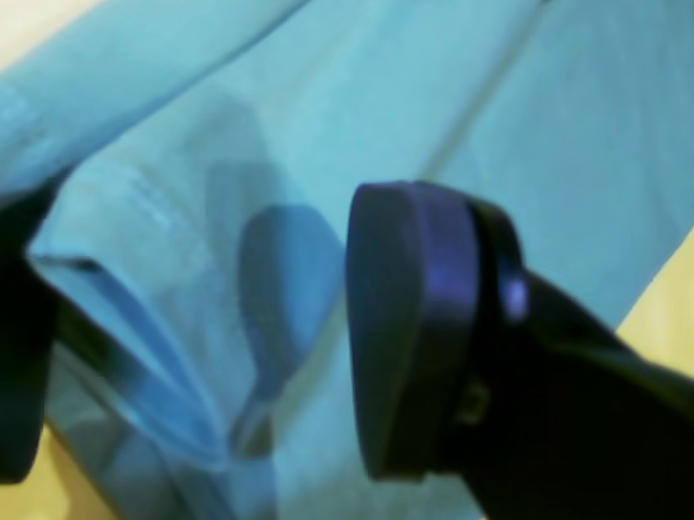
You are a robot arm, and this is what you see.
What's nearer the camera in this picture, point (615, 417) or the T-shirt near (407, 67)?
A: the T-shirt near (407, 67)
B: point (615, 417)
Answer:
B
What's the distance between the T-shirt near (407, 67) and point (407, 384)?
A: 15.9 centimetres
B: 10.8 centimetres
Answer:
B
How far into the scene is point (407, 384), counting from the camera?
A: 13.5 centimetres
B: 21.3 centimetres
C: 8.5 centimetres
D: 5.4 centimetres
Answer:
C
